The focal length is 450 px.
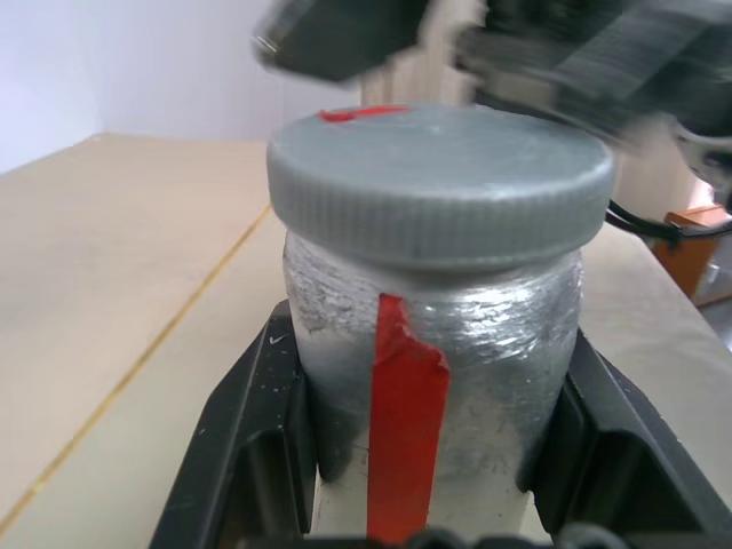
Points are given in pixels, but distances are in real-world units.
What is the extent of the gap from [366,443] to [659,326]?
34.1 centimetres

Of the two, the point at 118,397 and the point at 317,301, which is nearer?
the point at 317,301

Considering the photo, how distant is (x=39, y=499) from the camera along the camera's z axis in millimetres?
215

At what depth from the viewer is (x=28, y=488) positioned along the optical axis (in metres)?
0.219

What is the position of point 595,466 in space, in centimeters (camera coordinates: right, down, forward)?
(3.1, 2.6, 6.0)

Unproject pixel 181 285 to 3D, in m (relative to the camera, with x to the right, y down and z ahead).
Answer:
(-0.156, 0.006, 0.368)

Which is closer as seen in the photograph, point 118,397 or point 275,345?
point 275,345

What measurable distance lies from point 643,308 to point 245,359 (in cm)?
36.4

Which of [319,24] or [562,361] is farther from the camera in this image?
[319,24]

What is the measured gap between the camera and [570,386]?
0.212 ft

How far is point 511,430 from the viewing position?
63mm

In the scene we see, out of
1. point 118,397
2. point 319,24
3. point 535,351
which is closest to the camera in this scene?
point 535,351

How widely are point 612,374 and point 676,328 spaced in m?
0.322

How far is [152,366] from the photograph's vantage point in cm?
29.0

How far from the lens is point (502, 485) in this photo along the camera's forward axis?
6.8 cm

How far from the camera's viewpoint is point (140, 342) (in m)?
0.309

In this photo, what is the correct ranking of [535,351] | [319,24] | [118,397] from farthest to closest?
[118,397], [319,24], [535,351]

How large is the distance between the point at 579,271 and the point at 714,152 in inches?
8.96

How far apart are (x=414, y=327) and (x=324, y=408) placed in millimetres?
22

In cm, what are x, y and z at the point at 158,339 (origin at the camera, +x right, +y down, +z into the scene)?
(-14.9, 4.4, 31.3)

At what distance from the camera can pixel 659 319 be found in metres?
0.335

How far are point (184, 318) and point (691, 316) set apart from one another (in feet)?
1.258

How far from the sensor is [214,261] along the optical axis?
398mm
